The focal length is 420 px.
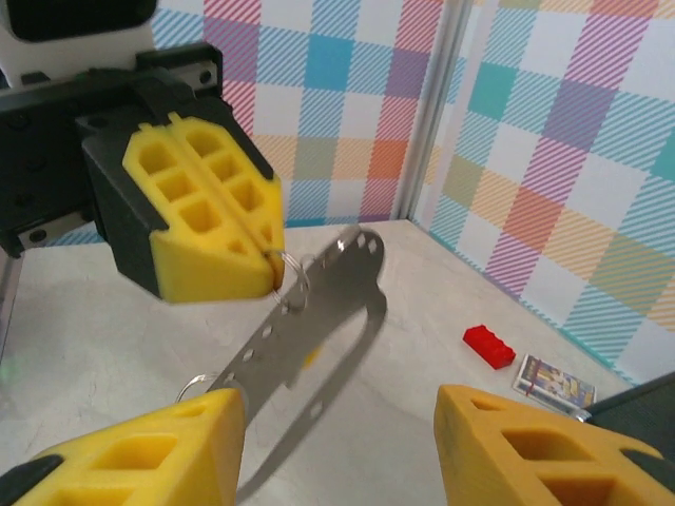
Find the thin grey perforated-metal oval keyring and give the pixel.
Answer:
(331, 279)

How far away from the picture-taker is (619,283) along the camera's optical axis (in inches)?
23.18

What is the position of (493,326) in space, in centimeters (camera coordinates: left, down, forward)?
(-24.2, 10.8, 62.3)

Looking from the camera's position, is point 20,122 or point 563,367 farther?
point 563,367

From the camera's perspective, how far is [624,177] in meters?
0.571

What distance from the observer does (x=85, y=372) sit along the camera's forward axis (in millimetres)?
431

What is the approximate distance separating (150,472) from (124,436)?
14 millimetres

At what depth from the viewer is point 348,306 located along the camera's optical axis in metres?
0.160

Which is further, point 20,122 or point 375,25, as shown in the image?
point 375,25

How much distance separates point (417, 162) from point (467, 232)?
7.79 inches

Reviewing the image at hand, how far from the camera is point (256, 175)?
0.144m

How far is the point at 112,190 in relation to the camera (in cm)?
12.2

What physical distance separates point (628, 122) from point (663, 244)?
0.561ft

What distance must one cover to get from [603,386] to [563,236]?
0.232 meters

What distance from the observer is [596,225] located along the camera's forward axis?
61.0 cm

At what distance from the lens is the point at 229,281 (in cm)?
13.1

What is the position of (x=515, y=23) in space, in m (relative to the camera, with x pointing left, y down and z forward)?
(-0.309, -0.391, 0.695)

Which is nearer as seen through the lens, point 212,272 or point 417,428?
point 212,272
